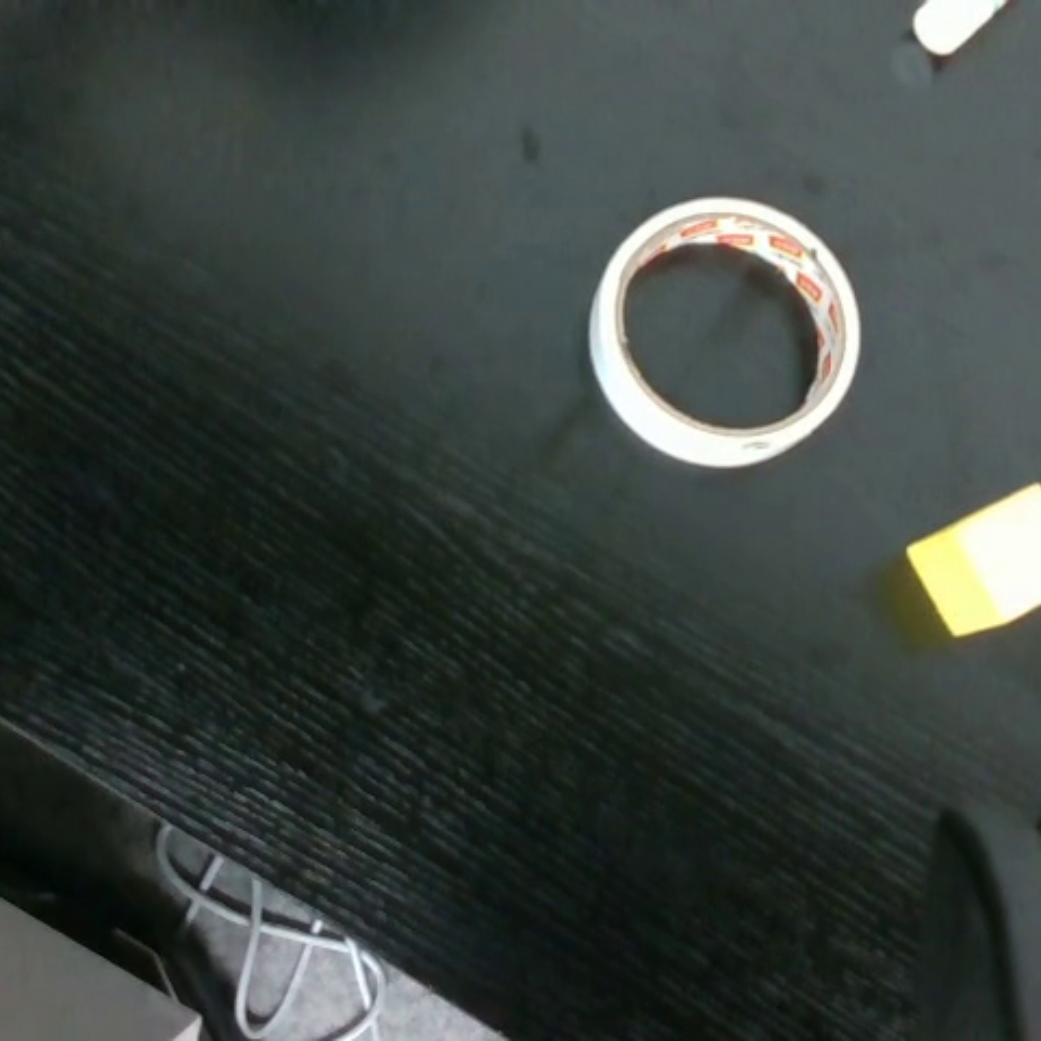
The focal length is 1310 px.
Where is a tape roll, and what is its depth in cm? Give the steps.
Pixel: (621, 358)
Edge pixels: (633, 231), (812, 432)
Size in pixels = √((812 - 633)² + (432 - 231)²) = 269 px
True size ≈ 9.4 cm
Distance from the camera = focal length · true size / size in pixels = 1310 · 9.4 / 269 = 45.8 cm
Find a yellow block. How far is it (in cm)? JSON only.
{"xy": [1000, 556], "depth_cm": 43.9}
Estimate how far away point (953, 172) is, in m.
0.508
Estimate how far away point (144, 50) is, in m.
0.463
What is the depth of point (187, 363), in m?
0.441
